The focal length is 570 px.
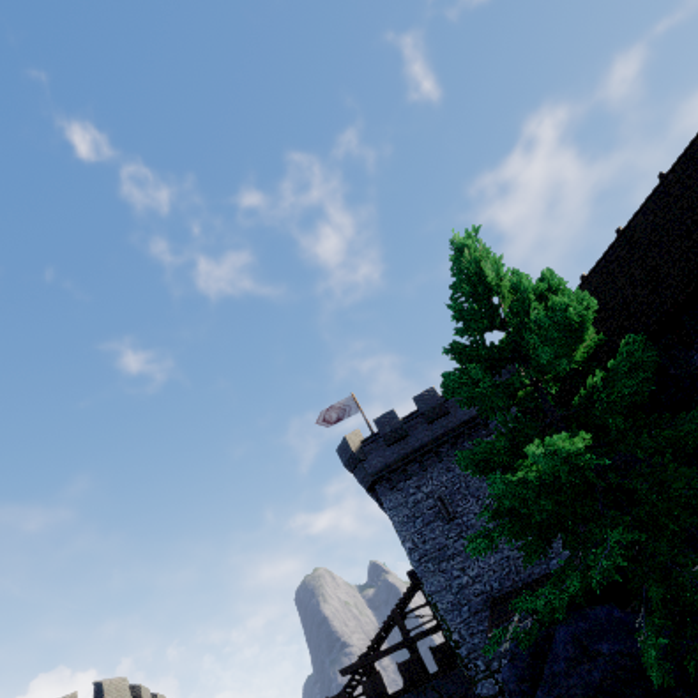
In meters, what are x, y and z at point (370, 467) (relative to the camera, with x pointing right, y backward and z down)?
(1.18, -30.81, 6.74)

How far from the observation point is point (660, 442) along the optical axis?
27.1 ft

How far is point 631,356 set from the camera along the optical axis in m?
8.82

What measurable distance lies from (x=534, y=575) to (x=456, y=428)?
27.9 ft

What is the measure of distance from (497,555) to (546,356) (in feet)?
67.5

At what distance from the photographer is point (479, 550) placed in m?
8.37

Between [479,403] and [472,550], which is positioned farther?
[479,403]

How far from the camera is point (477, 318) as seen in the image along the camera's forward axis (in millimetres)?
10310

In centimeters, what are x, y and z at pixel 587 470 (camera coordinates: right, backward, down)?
(345, -806, 181)

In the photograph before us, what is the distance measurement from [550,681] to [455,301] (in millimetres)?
6652

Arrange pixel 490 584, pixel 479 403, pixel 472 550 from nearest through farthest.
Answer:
pixel 472 550, pixel 479 403, pixel 490 584

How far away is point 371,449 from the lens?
31.4m

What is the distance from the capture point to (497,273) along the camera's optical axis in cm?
1066

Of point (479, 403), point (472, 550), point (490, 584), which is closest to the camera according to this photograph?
point (472, 550)

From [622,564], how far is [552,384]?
4.29 metres

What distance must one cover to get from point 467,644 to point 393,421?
474 inches

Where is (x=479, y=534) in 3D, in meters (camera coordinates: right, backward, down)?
(1.98, -8.29, 2.85)

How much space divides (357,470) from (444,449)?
4947 mm

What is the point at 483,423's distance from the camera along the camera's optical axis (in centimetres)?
3026

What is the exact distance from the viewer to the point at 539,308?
345 inches

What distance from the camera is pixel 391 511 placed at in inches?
1160

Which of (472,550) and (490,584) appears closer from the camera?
(472,550)
